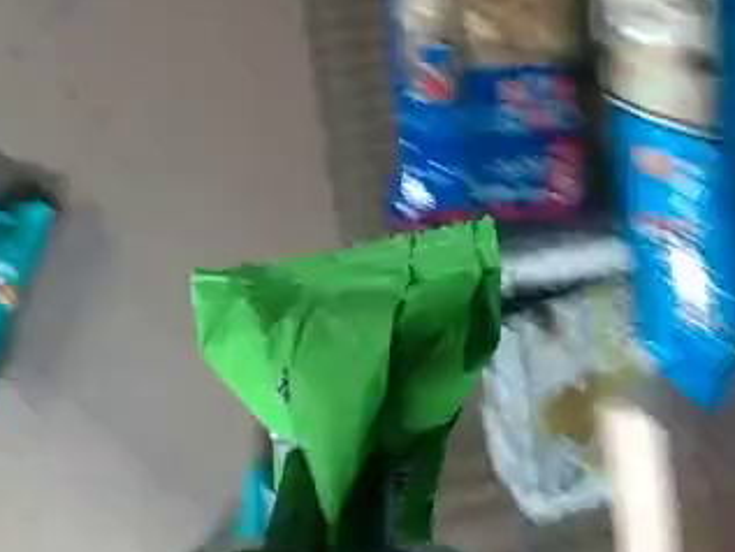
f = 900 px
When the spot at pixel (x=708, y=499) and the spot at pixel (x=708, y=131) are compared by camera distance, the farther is the spot at pixel (x=708, y=499).
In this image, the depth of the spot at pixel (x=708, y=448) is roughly 391 mm.
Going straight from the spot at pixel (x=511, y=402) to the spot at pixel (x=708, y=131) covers 228 mm.
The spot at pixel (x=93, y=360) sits 538 mm from the camera.
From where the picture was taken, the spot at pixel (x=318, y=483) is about 135 mm away.
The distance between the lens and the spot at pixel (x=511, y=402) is 496 mm.
